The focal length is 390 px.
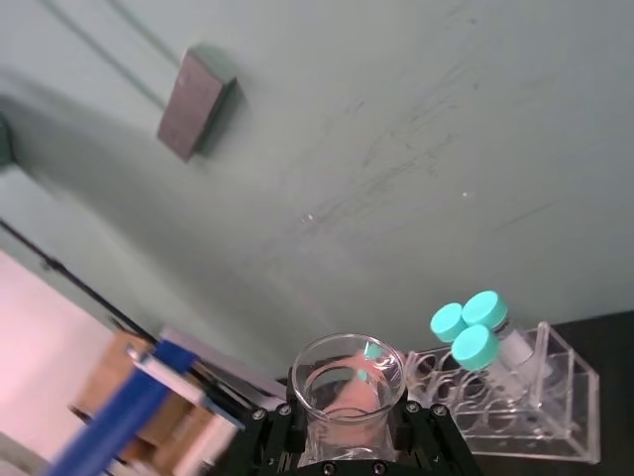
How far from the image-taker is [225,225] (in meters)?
1.095

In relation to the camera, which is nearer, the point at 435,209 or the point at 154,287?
the point at 435,209

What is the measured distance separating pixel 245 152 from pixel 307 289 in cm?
43.1

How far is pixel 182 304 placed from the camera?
64.52 inches

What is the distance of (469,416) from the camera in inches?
14.58

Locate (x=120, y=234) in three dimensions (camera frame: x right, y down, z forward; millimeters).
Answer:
(-746, -16, 1479)

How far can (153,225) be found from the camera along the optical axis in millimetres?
1301

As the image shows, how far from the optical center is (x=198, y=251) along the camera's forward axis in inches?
49.96

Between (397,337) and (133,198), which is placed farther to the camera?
(133,198)

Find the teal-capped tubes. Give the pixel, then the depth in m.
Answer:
(471, 328), 0.302 m

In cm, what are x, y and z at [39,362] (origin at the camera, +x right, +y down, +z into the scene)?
(-123.9, 55.3, 172.7)

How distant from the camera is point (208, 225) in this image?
3.724 feet

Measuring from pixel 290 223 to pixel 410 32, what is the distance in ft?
1.689

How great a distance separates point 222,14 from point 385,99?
32.4 cm

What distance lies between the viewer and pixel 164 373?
59.3cm

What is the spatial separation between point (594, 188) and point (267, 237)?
713 millimetres

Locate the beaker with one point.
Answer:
(349,377)

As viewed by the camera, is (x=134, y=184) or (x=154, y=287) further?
(x=154, y=287)

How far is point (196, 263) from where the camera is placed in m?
1.330
